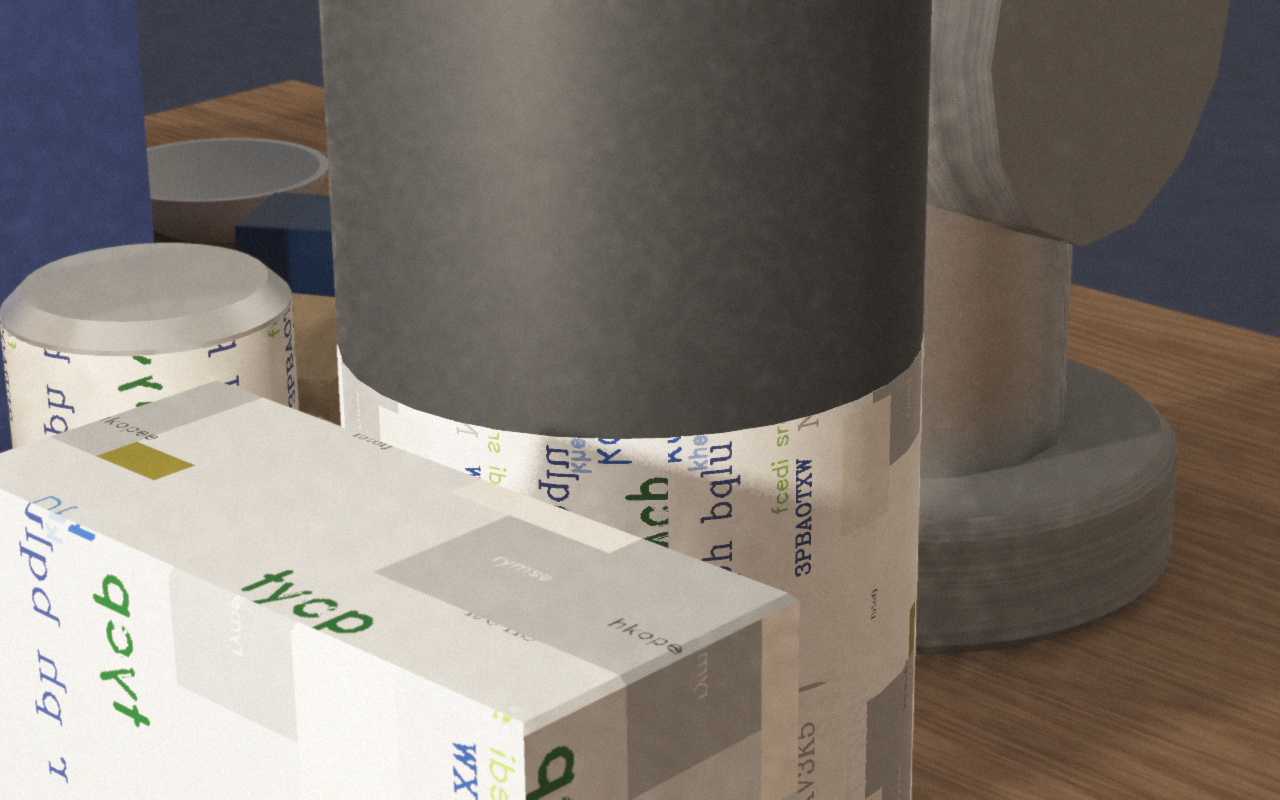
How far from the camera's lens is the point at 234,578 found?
272mm

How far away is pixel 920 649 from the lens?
0.660 metres

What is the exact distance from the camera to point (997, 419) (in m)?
0.673

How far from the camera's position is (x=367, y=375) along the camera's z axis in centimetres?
39.9

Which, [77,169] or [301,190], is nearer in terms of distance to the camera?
[77,169]

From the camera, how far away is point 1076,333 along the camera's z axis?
871mm

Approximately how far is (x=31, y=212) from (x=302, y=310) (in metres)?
0.130

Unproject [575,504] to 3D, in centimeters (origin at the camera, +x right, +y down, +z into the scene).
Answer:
(-0.9, 1.4, 38.3)

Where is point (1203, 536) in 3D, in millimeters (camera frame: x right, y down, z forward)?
(147, 36, 725)

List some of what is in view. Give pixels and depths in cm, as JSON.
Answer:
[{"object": "bowl", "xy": [224, 179], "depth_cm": 100.7}]

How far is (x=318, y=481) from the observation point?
11.61 inches

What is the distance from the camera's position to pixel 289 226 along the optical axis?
0.863 meters

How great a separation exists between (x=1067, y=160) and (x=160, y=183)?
454 millimetres

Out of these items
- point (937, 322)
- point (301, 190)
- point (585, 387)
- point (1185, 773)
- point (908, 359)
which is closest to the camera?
point (585, 387)

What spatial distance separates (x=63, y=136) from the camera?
720 millimetres

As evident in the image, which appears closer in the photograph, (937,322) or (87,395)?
(87,395)

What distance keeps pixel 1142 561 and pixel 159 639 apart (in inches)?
17.18

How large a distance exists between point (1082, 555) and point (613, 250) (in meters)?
0.317
